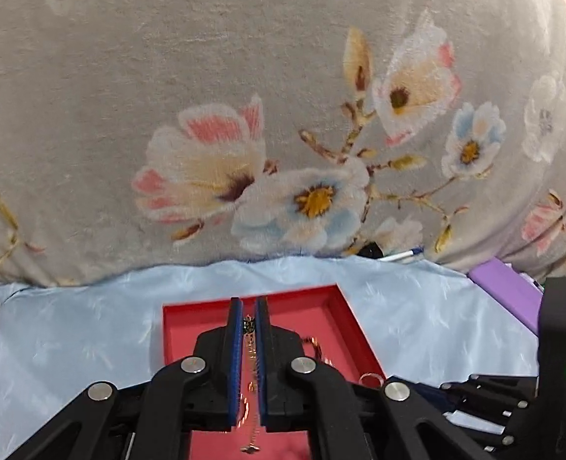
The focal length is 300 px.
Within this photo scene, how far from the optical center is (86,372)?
11.60 inches

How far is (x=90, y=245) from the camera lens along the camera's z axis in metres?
0.396

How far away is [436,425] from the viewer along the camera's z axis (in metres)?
0.049

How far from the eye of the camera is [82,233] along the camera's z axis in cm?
37.8

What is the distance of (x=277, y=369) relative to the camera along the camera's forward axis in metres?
0.077

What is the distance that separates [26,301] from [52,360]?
0.144 m

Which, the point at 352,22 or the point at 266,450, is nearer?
the point at 266,450

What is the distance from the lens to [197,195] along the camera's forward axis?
40.1 centimetres

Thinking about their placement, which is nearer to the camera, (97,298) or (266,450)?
(266,450)

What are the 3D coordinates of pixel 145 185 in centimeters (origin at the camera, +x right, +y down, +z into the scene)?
(-17.9, -5.8, 36.5)

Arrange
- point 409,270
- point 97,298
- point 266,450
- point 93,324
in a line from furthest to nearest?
point 409,270 > point 97,298 > point 93,324 > point 266,450

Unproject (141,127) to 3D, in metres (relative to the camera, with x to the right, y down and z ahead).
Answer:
(-0.164, -0.121, 0.313)

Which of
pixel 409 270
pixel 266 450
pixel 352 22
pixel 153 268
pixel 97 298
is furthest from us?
pixel 409 270

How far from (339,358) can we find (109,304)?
0.347m

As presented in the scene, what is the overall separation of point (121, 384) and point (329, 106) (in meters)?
0.436

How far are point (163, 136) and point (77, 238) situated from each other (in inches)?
8.41

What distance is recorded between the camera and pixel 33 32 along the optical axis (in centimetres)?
19.0

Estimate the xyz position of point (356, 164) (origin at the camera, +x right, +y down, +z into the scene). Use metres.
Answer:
(0.110, -0.096, 0.434)

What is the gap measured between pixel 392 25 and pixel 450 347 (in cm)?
48.1

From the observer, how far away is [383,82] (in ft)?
1.161

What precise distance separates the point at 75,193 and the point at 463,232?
2.339 feet

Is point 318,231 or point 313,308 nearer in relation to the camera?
point 313,308

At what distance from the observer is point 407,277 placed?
1.680 ft
